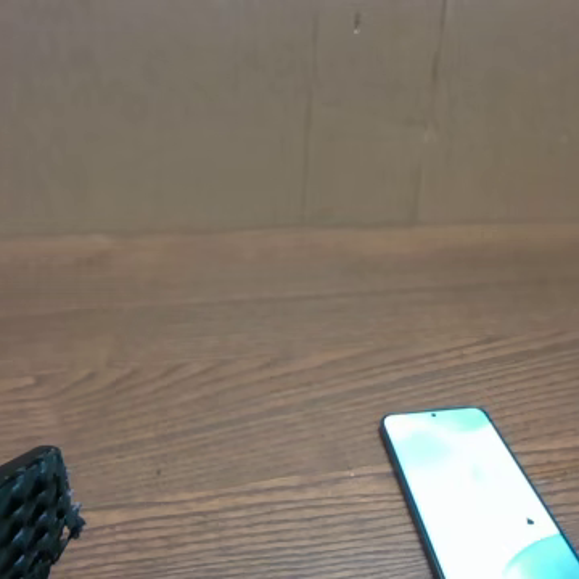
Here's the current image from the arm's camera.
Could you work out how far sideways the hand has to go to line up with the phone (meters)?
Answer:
right 0.090
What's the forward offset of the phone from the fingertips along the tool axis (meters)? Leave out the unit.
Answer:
0.122
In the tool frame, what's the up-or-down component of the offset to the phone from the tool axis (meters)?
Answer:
down 0.166
